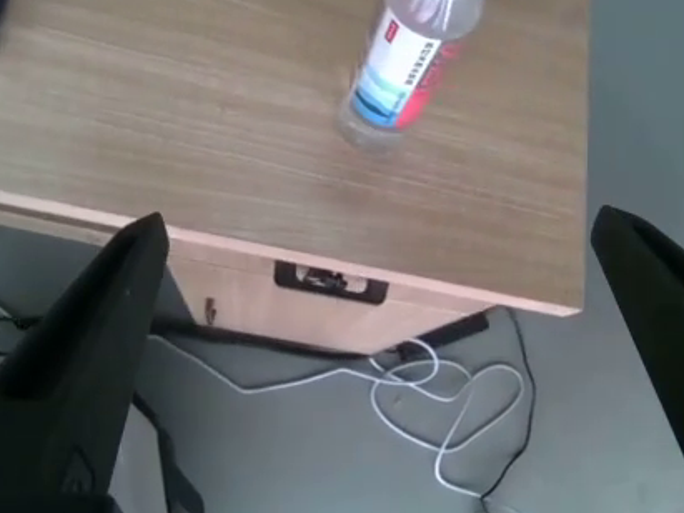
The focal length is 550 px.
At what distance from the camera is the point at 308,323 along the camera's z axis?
2.712 ft

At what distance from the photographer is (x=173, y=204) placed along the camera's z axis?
0.406 metres

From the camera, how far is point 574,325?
1.304 meters

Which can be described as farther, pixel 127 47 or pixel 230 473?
pixel 230 473

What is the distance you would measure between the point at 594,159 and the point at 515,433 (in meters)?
0.745

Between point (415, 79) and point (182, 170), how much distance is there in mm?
188

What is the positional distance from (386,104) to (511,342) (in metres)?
0.989

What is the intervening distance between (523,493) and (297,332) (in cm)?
65.3

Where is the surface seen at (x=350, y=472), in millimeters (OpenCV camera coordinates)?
(17, 442, 1113)

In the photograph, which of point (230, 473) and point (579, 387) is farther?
point (579, 387)

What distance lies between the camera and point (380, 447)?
1137mm

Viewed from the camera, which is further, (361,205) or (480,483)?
(480,483)

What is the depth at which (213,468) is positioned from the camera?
1066mm

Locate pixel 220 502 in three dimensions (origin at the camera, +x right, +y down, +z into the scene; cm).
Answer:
(-23.7, 47.9, 105.4)

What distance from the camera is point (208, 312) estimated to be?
0.824 m

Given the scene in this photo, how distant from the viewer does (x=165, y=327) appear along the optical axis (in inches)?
42.75

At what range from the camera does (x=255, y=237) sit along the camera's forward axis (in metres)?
0.413

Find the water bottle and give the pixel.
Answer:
(406, 55)
